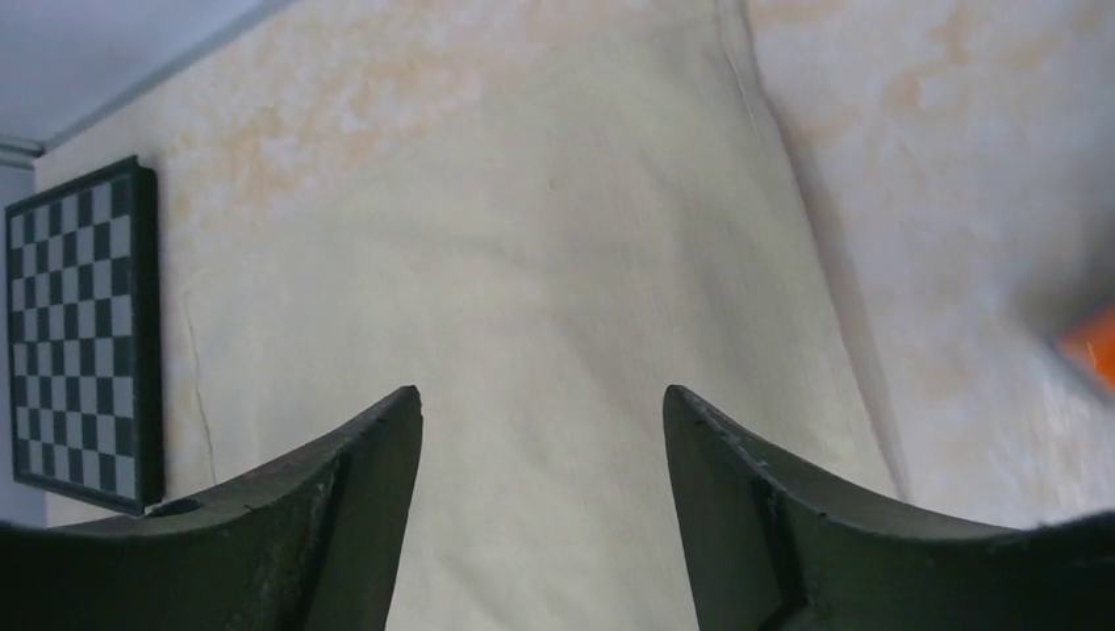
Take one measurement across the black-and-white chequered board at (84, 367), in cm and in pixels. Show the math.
Physical size ≈ 31.1 cm
Opposite edges: (80, 179), (87, 501)
Size in pixels = √((87 − 80)² + (501 − 179)²) = 322 px
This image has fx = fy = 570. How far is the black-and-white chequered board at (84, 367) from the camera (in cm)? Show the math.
Distance = focal length × physical size ÷ size in pixels = 570 × 31.1 ÷ 322 = 55.1 cm
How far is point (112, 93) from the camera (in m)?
0.560
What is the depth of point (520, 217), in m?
0.306
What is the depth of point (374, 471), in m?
0.106
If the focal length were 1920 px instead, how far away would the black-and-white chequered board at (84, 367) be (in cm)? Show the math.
Distance = focal length × physical size ÷ size in pixels = 1920 × 31.1 ÷ 322 = 185.4 cm
